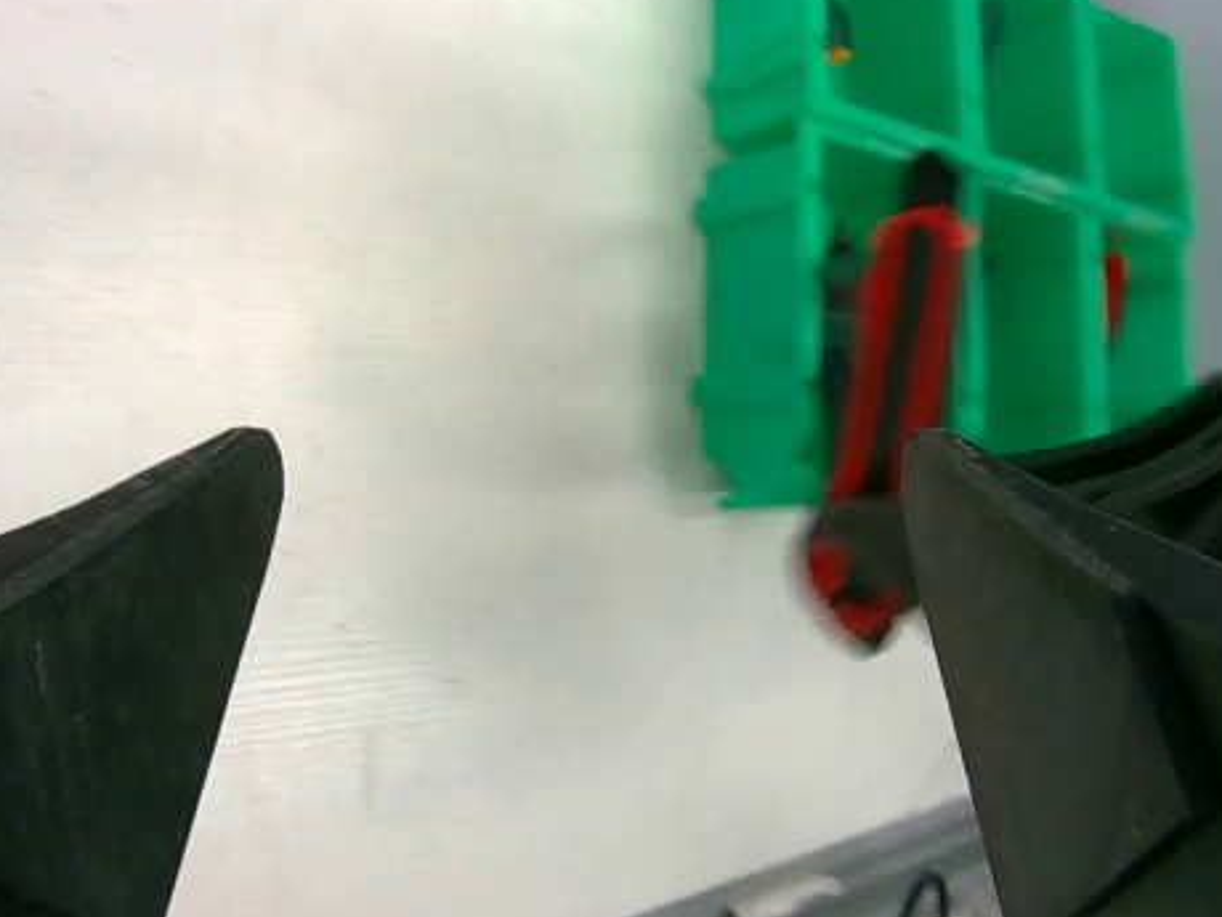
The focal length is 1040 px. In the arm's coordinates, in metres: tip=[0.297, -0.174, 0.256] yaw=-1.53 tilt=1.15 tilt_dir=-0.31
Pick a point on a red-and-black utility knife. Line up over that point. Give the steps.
Red-and-black utility knife: pixel (862, 575)
Spot straight below the gripper: (154, 471)
Gap right in the image ≈ 0.170 m
Gap up in the image ≈ -0.033 m
Image right, in the arm's axes = (cos(yaw), sin(yaw)) = (cos(-1.53), sin(-1.53)) = (0.041, -0.999)
Image up, in the arm's axes = (-sin(yaw), cos(yaw)) = (0.999, 0.041)
Move = gap right × image right + gap up × image up = 0.170 × (0.041, -0.999) + (-0.033) × (0.999, 0.041) = (-0.026, -0.171) m
Goal = tip + move = (0.297, -0.174) + (-0.026, -0.171) = (0.271, -0.345) m
Length of the move = √((-0.026)² + (-0.171)²) = 0.173 m
Lined up before the move (within 0.02 m)? 0.173 ≥ 0.02, so no
